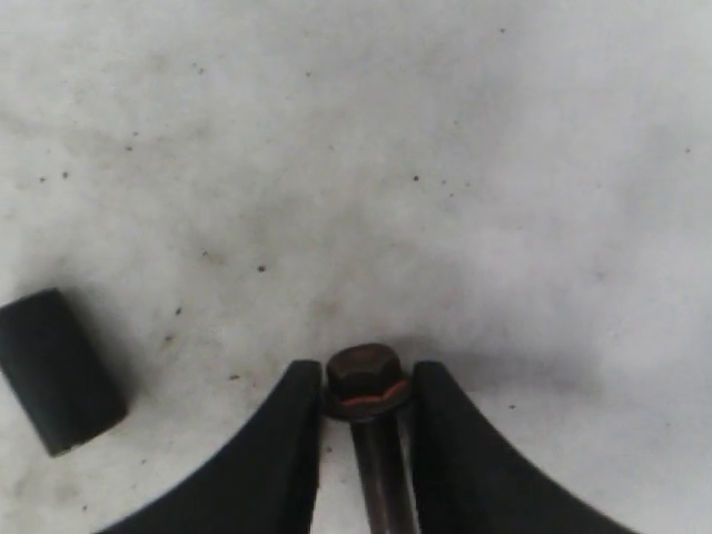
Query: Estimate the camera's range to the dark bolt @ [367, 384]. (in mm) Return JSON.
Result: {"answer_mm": 109}
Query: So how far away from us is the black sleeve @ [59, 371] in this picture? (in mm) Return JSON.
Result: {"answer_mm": 119}
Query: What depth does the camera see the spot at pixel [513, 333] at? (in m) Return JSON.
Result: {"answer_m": 0.127}
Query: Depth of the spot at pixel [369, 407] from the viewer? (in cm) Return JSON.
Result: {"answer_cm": 10.8}
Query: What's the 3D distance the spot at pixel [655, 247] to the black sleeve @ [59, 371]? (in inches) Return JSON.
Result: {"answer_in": 5.2}
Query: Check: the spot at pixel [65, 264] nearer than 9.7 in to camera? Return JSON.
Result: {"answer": true}
